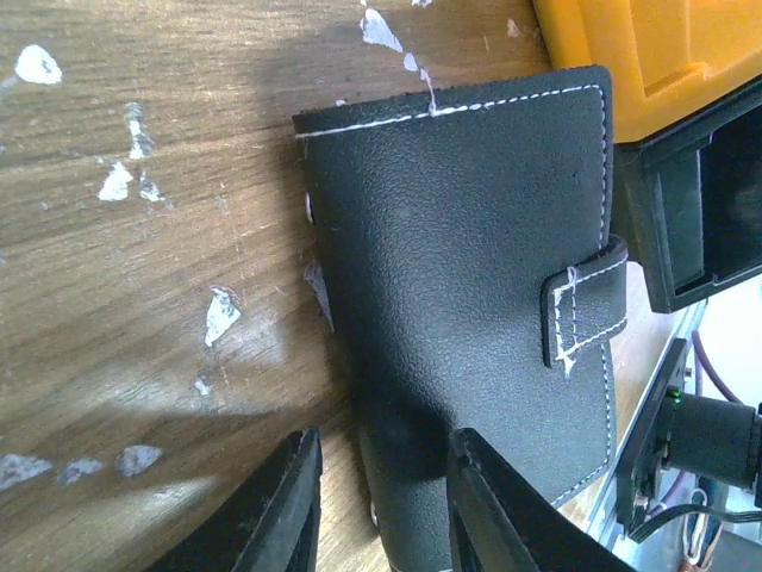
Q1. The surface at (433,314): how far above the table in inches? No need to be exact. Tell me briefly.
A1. The surface at (433,314) is 1 in above the table.

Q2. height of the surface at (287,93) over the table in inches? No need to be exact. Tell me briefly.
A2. Relative to the table, the height of the surface at (287,93) is 0 in.

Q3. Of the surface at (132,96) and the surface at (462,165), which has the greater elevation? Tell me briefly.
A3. Of the surface at (132,96) and the surface at (462,165), the surface at (462,165) is higher.

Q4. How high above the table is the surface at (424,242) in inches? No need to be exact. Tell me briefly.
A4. The surface at (424,242) is 1 in above the table.

